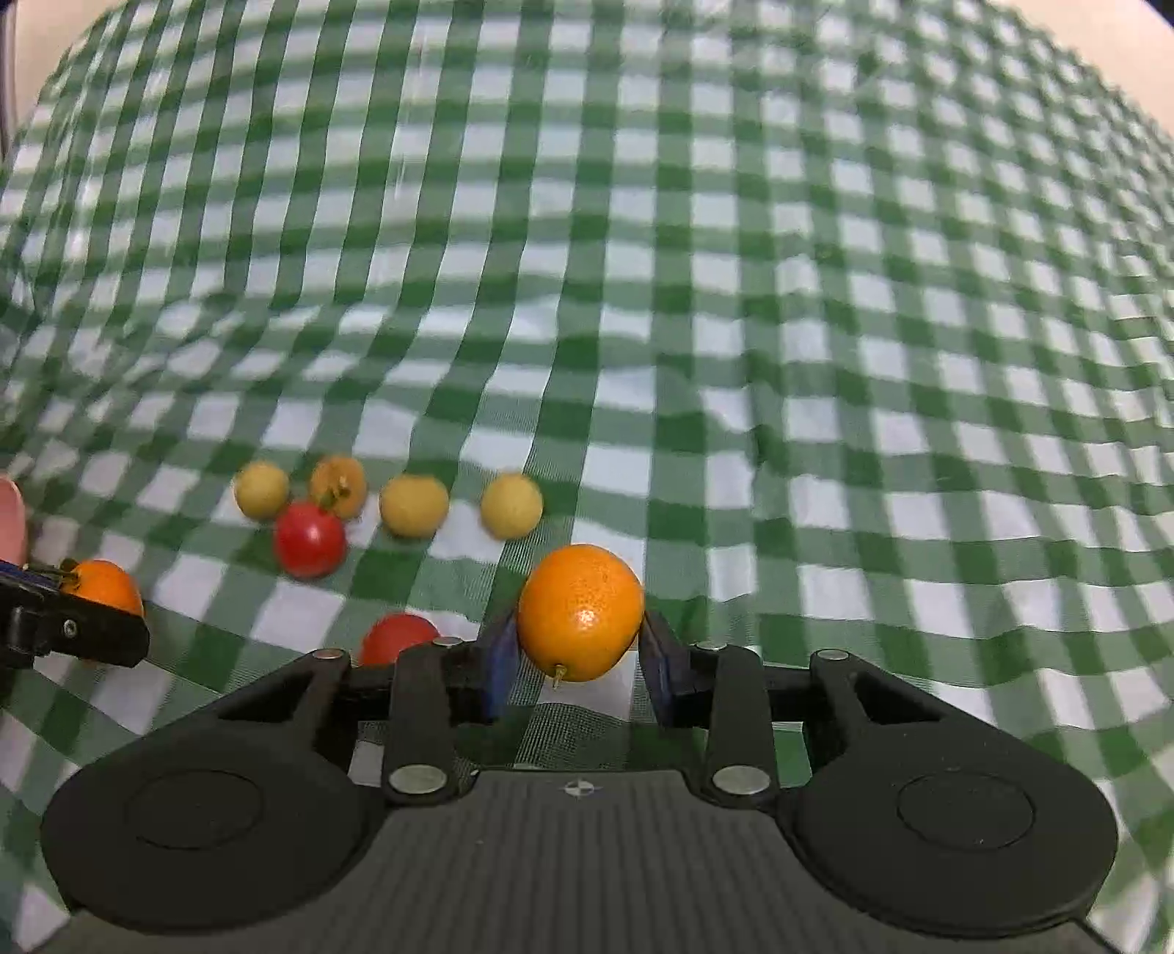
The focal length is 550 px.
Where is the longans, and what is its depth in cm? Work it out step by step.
Location: (413, 505)
Edges: (379, 507), (449, 507)
Size in pixels = 449 - 379 = 70 px
Actual size ≈ 3.0 cm
Depth = focal length · actual size / size in pixels = 550 · 3.0 / 70 = 23.6 cm
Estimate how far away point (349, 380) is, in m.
0.300
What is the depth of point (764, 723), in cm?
7.0
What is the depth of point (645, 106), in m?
0.363
